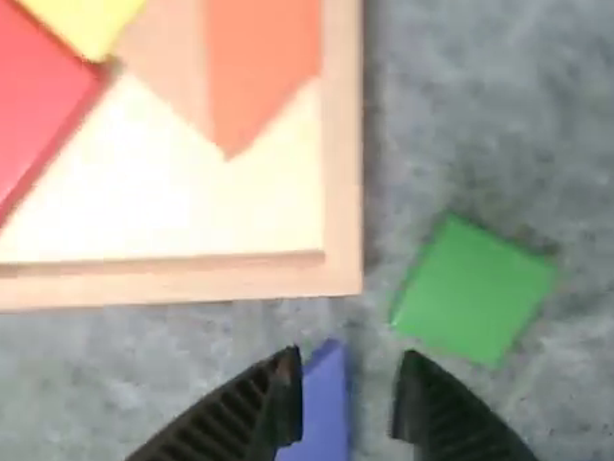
Prompt: Guess how far the dark blue triangle @ x=320, y=418 is from the lens.
Response: 181 mm

Prompt: Quick check: width of the green square @ x=470, y=286?
Response: 36 mm

Prompt: If I'm looking through this camera, how far away is the green square @ x=470, y=286?
Response: 165 mm

Prompt: I'd like to know the distance between the dark blue triangle @ x=320, y=418 and the green square @ x=470, y=286.
Response: 59 mm

